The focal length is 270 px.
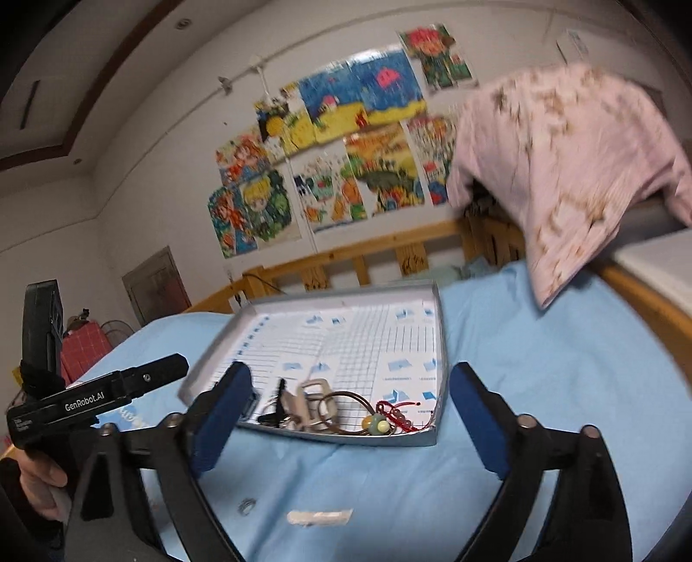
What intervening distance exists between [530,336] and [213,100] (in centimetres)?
164.9

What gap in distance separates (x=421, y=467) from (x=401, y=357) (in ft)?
0.495

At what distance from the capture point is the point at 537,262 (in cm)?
24.4

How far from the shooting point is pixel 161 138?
1.185 meters

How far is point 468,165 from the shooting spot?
0.449 m

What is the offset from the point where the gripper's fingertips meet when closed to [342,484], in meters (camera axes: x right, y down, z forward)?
(-0.006, 0.125, 0.051)

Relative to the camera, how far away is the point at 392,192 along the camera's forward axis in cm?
103.4

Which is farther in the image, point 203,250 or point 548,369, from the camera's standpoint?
point 203,250

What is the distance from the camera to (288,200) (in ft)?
3.785

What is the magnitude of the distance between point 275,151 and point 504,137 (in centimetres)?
104.3

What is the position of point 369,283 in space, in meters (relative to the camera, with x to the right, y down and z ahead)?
(0.091, -0.036, 1.166)

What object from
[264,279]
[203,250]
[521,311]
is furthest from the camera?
[203,250]

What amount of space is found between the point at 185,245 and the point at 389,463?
1.662 m

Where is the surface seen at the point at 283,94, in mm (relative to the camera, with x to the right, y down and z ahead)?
(-300, -919, 963)

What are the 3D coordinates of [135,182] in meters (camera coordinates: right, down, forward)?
(-1.564, -0.800, 1.358)

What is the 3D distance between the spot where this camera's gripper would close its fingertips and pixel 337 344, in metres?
0.238

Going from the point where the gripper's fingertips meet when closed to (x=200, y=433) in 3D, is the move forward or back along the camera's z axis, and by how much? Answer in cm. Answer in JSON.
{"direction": "back", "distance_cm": 6.8}

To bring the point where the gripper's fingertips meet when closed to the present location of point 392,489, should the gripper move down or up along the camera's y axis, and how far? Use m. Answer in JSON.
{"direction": "down", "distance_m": 0.113}

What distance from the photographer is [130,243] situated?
5.157 feet

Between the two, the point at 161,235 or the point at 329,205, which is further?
the point at 161,235

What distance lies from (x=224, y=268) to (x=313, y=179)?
2.345 feet

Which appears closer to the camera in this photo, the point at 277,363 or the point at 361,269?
the point at 277,363

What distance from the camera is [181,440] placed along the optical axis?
58 millimetres

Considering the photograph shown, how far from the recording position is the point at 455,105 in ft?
2.704

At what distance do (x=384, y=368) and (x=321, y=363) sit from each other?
88mm

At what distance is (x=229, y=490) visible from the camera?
0.622 feet

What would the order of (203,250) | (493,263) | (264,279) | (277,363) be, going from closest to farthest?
1. (277,363)
2. (493,263)
3. (264,279)
4. (203,250)
